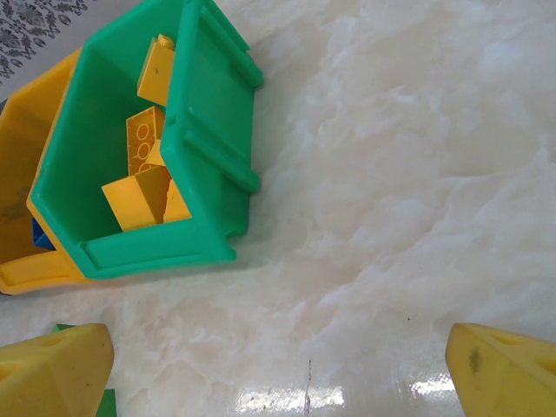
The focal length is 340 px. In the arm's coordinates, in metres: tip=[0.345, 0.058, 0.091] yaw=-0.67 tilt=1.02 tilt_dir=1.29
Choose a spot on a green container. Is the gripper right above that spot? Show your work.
Green container: pixel (217, 77)
Where the gripper would land: (371, 355)
Offset right in the picture ≈ -0.058 m
Offset up in the picture ≈ 0.154 m
Picture right, in the arm's axes = (cos(yaw), sin(yaw)) = (cos(-0.67), sin(-0.67)) = (0.784, -0.621)
Picture up, in the arm's axes = (-sin(yaw), cos(yaw)) = (0.621, 0.784)
Move = offset right × picture right + offset up × picture up = -0.058 × (0.784, -0.621) + 0.154 × (0.621, 0.784) = (0.050, 0.157) m
New position = tip + move = (0.345, 0.058) + (0.050, 0.157) = (0.395, 0.215) m
Distance to move = √(0.050² + 0.157²) = 0.165 m
Lined up (within 0.02 m)? 0.165 ≥ 0.02, so no
